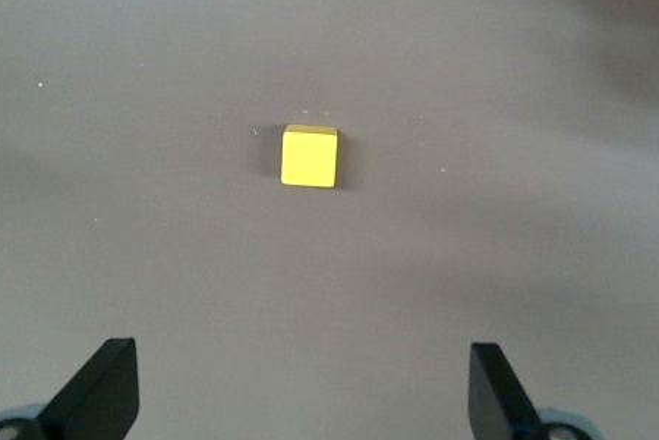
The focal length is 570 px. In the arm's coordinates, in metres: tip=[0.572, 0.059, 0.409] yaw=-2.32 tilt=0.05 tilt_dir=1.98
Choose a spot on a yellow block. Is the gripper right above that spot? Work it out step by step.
Yellow block: at (308, 154)
Spot straight below the gripper: (339, 143)
Error right in the picture ≈ -0.028 m
Error up in the picture ≈ -0.002 m
Picture right, in the arm's axes = (cos(yaw), sin(yaw)) = (cos(-2.32), sin(-2.32)) = (-0.681, -0.732)
Picture up, in the arm's axes = (-sin(yaw), cos(yaw)) = (0.732, -0.681)
Move = error right * picture right + error up * picture up = -0.028 * (-0.681, -0.732) + (-0.002) * (0.732, -0.681) = (0.018, 0.022) m
New position = tip + move = (0.572, 0.059) + (0.018, 0.022) = (0.590, 0.081) m
Distance to move = sqrt(0.018^2 + 0.022^2) = 0.028 m
Lined up (within 0.02 m)? 0.028 >= 0.02, so no
